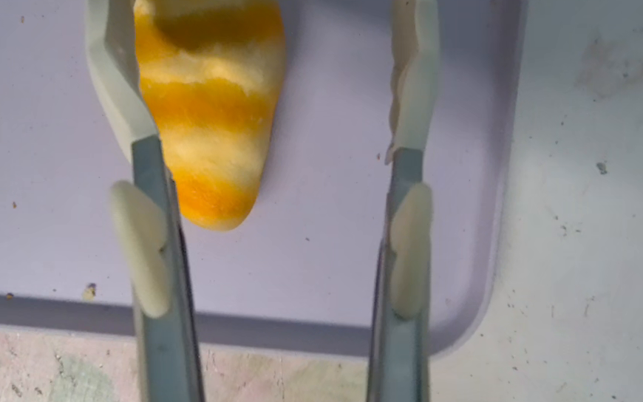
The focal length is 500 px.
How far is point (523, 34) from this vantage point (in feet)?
0.701

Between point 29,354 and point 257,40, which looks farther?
point 29,354

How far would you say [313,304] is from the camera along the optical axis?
0.714 ft

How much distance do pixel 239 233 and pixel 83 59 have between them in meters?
0.094

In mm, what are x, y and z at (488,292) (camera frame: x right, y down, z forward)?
(68, 35, 212)

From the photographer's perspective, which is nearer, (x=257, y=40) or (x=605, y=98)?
(x=257, y=40)

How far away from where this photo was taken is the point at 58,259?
0.208m

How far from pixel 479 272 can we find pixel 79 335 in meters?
0.171

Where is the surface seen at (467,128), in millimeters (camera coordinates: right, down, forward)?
(60, -28, 216)

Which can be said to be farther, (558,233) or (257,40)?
(558,233)

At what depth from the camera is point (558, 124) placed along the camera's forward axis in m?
0.221

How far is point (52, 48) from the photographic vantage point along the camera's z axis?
19.9 cm

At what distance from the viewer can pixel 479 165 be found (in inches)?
8.56

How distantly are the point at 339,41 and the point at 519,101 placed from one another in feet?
0.262

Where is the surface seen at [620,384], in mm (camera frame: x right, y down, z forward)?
(132, 77, 235)

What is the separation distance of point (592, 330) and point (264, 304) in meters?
0.145

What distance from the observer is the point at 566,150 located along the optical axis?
223 mm

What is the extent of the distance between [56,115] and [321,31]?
0.116 m

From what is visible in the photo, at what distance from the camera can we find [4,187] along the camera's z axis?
0.667 ft

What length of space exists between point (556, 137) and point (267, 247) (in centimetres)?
13.0

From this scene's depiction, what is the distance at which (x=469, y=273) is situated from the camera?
0.726ft
